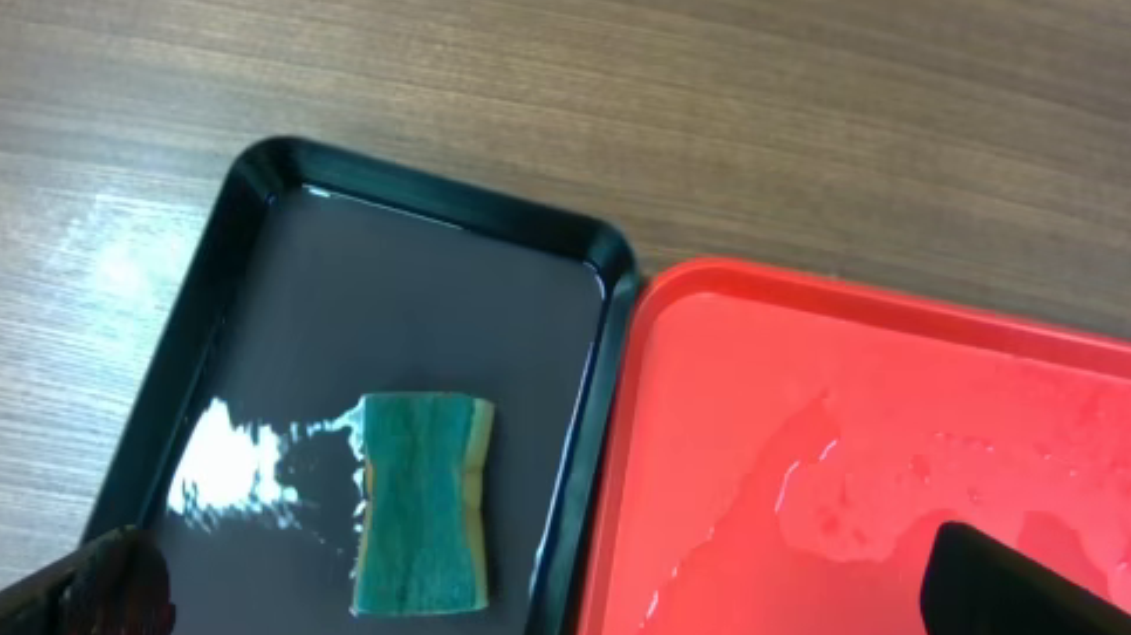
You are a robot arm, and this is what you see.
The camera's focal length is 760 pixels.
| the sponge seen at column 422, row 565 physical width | 46 millimetres |
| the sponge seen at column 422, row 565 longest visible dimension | 89 millimetres |
